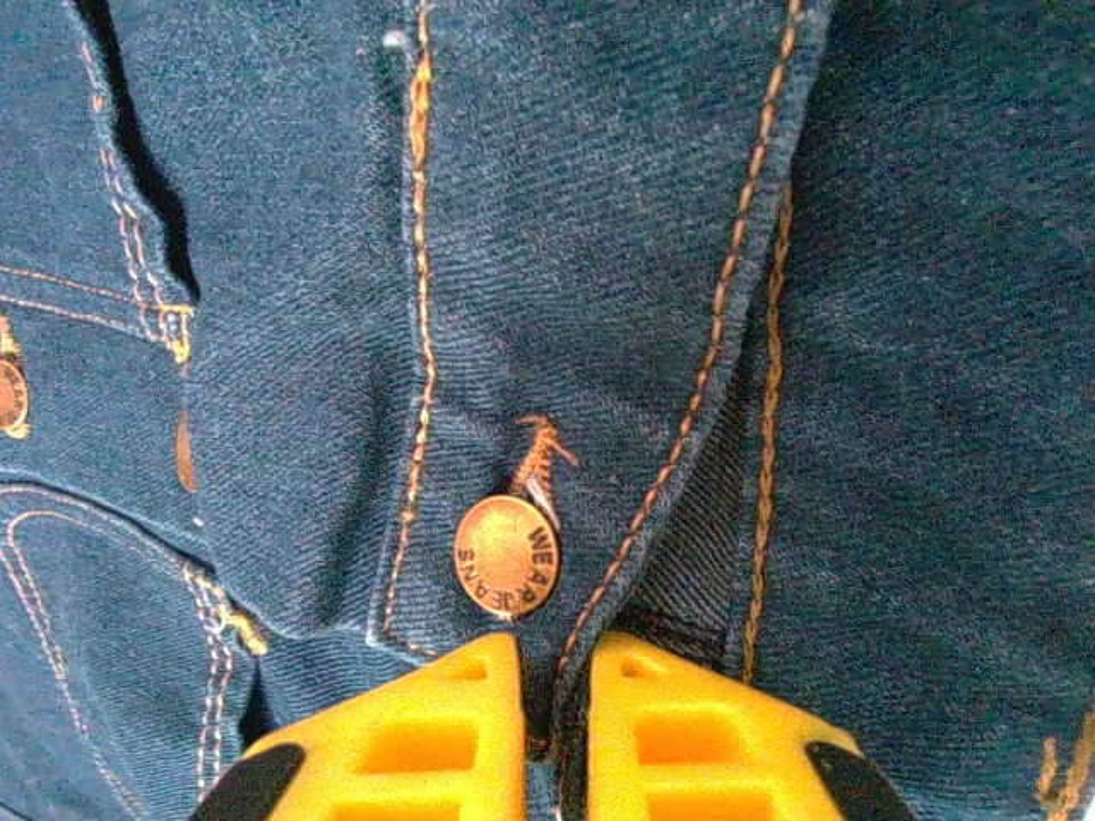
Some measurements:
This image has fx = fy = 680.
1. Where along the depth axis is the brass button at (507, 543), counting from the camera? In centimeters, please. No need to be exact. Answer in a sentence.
The brass button at (507, 543) sits about 10 cm away.
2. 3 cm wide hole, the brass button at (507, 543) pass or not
yes
